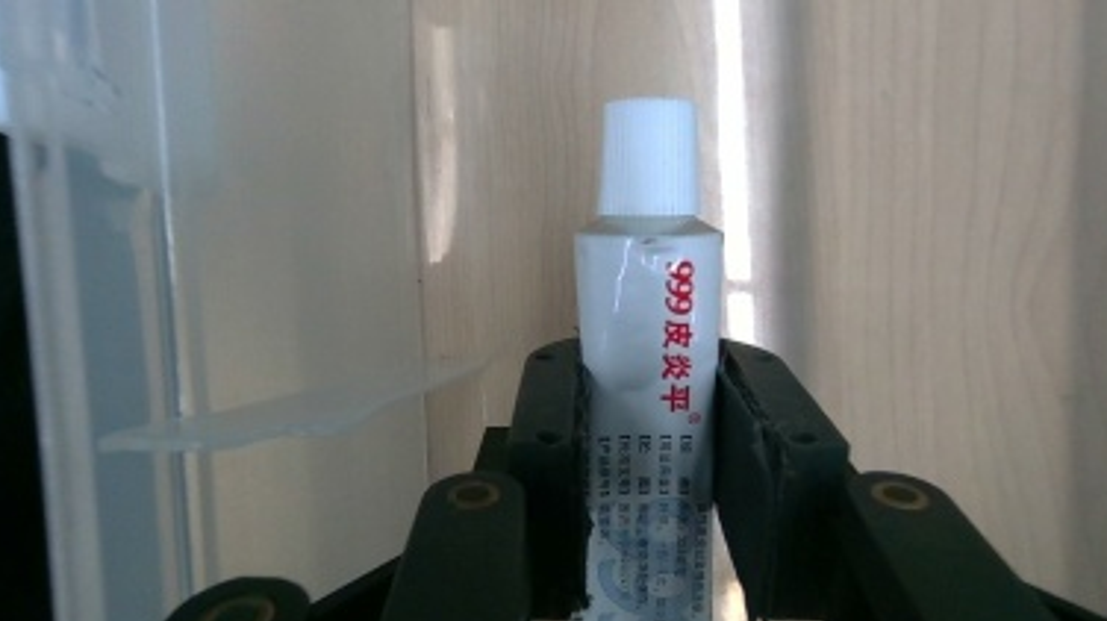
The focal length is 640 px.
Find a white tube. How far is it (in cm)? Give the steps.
Location: (649, 248)
Edges: (594, 402), (711, 404)
Size in pixels = sqrt((711 - 594)**2 + (404 - 402)**2) = 117 px
Actual size ~ 1.7 cm
Depth = focal length * actual size / size in pixels = 640 * 1.7 / 117 = 9.3 cm
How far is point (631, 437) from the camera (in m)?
0.091
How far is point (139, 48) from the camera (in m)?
0.152
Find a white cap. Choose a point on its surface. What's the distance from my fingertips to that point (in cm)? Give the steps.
Where the fingertips would meet: pixel (644, 390), depth ~ 11.2 cm
White cap: pixel (649, 125), depth ~ 8.7 cm
Ahead = object depth - fingertip depth = 8.7 - 11.2 = -2.5 cm
Right of the fingertips ~ -0.1 cm
Down from the fingertips ~ -3.7 cm
Straight-line distance = sqrt(ahead**2 + right**2 + down**2) = sqrt((-2.5)**2 + (-0.1)**2 + (-3.7)**2) = 4.5 cm
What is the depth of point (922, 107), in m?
0.154
